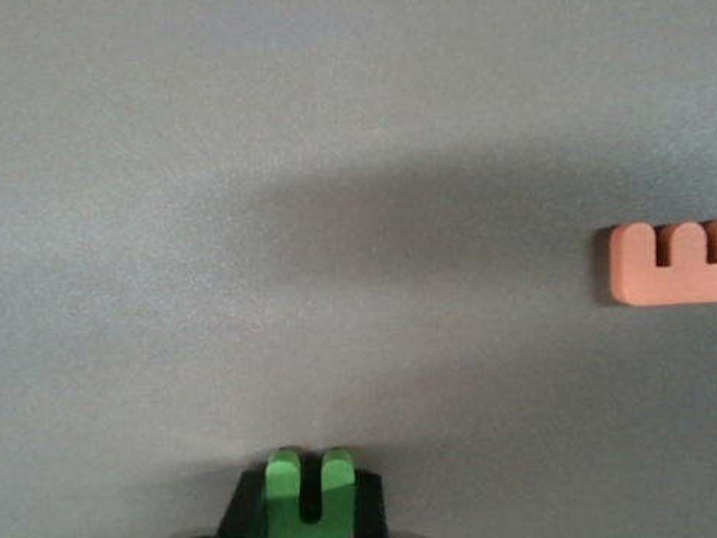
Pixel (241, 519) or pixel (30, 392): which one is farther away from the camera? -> Pixel (30, 392), I'd say.
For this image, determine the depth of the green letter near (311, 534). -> Roughly 15 cm from the viewpoint.
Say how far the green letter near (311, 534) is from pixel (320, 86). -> 11 cm or so.
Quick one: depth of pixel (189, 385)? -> It's about 15 cm away.
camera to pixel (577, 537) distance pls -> Its depth is about 15 cm.
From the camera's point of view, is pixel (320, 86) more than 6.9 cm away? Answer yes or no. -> Yes
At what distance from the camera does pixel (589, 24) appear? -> About 15 cm from the camera.
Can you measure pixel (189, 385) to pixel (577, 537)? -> roughly 11 cm
